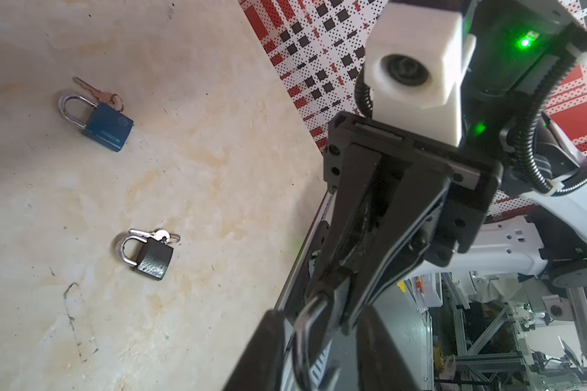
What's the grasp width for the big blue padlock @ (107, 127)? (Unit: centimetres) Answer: 3 cm
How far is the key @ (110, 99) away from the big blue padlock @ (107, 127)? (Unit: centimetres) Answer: 4 cm
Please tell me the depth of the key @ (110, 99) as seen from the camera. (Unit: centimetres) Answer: 32 cm
